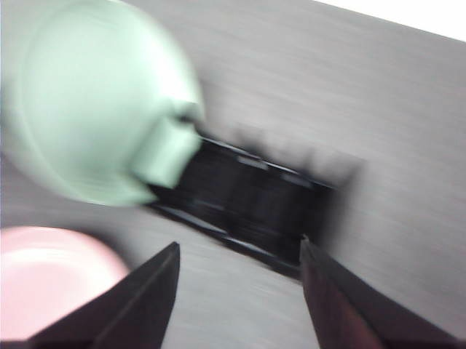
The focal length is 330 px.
Q1. Compute the x-y correction (end-effector frame, no approach) needed to point the gripper at the green plate at (87, 102). Answer in cm.
A1. 15.3 to the left; 1.9 up

Q2. Is the rack at (255, 197) sitting left or right of the fingertips?
A2. right

Q3. How far must the end effector move forward until its tips are level with the green plate at (87, 102)? Answer in cm. Leave out the unit.
A3. 23.1

Q4. Quick check: fingertips to the rack at (255, 197), along the approach axis, how far? Answer in cm. Leave out the unit.
A4. 22.6

